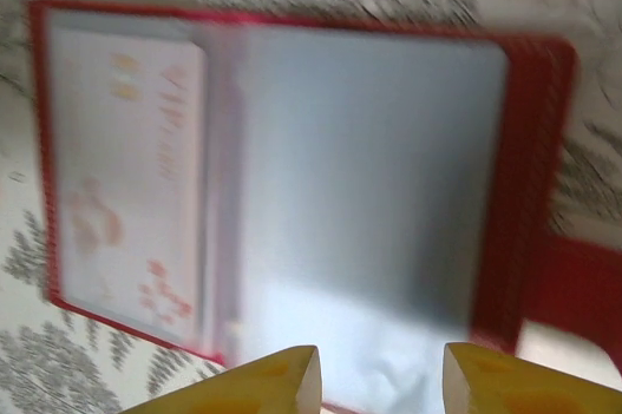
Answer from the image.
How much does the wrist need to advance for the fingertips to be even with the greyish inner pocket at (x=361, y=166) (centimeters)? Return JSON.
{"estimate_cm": 3.9}
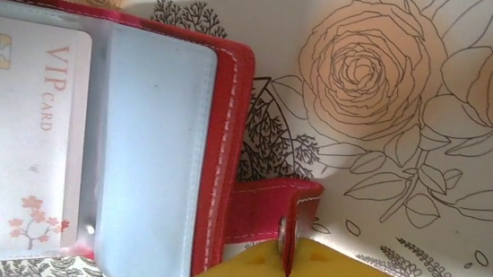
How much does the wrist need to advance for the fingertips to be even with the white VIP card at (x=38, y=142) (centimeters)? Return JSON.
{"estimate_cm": 2.6}
